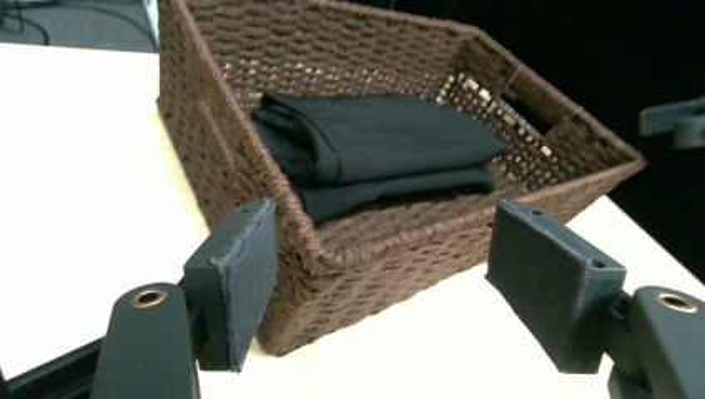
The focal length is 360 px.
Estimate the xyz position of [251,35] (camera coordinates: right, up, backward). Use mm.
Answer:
(-92, 150, -328)

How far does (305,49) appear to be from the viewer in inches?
14.50

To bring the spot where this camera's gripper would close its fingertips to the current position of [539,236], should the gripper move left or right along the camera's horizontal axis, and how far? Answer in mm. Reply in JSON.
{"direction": "right", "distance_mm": 32}

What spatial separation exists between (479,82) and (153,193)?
0.405 metres

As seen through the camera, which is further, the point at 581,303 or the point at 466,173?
the point at 466,173

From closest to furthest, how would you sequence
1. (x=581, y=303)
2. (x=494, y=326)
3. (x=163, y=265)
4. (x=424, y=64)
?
(x=581, y=303) < (x=163, y=265) < (x=494, y=326) < (x=424, y=64)

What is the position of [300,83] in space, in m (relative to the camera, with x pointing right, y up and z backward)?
(-0.059, 0.130, -0.403)

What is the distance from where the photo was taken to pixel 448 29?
1.455ft

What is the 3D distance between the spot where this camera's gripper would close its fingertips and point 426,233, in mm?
69

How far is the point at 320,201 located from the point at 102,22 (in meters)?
1.739

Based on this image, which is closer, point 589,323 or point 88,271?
point 589,323

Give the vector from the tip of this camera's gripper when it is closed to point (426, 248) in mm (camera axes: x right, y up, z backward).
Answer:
(32, -20, -88)

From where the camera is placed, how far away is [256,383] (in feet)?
0.712

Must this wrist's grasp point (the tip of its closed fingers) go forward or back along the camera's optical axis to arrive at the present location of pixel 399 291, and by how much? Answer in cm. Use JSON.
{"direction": "forward", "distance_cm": 14.4}

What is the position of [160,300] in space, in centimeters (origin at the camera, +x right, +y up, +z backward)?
(-3.4, -1.8, -6.3)

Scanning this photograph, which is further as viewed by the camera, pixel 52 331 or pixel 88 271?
pixel 88 271

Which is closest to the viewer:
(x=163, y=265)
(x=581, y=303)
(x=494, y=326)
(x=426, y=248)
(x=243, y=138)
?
(x=581, y=303)

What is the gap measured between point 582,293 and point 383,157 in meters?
0.241

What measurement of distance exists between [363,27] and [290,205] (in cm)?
29.7

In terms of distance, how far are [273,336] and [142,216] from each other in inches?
5.37

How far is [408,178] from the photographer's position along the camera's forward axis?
12.60 inches

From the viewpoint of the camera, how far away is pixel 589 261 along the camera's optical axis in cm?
6.8

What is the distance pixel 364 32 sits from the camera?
0.389 metres

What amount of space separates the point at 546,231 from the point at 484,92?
0.451 metres

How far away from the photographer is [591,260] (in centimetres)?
6.9

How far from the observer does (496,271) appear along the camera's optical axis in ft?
0.327

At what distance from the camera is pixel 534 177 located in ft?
1.433
